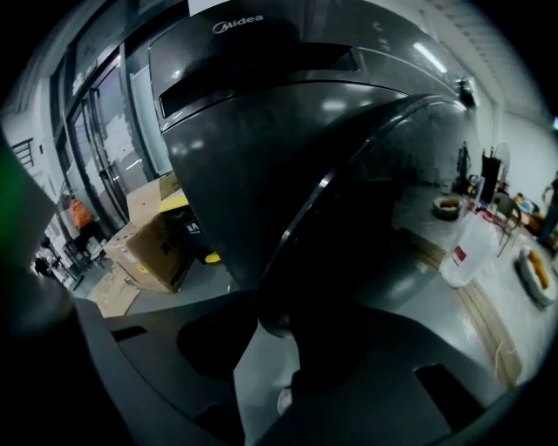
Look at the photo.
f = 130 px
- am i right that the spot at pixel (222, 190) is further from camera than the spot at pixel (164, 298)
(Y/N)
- N.
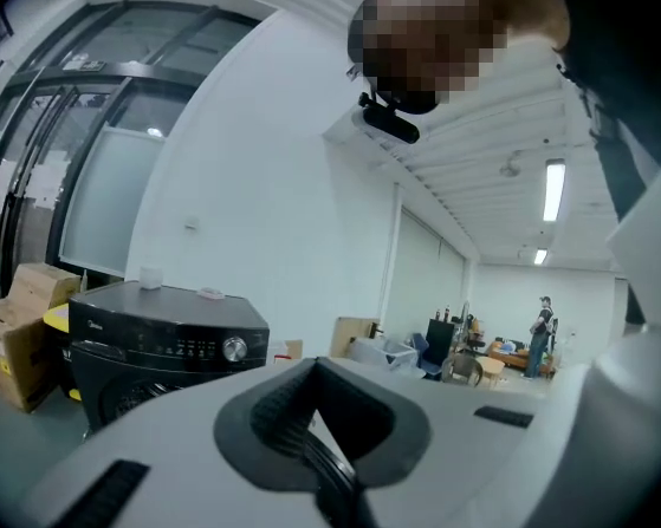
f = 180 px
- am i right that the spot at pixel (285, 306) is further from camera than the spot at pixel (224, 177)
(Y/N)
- Y.
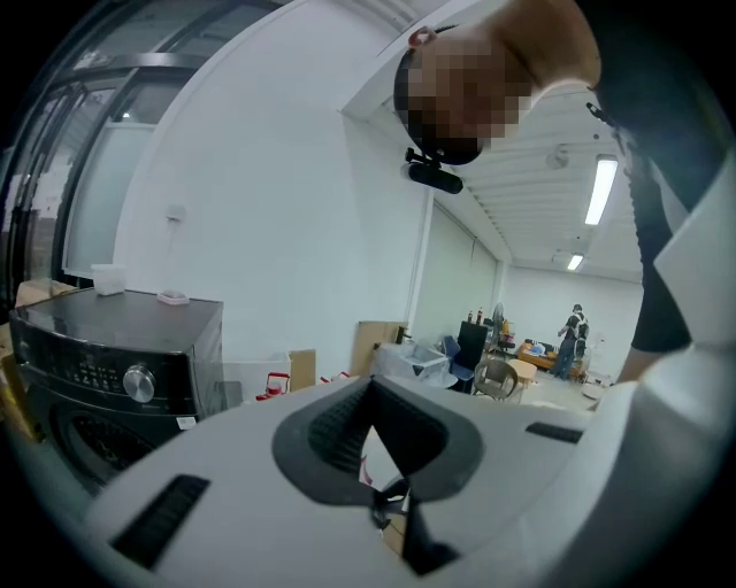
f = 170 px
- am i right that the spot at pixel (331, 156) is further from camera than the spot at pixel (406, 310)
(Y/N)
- N.
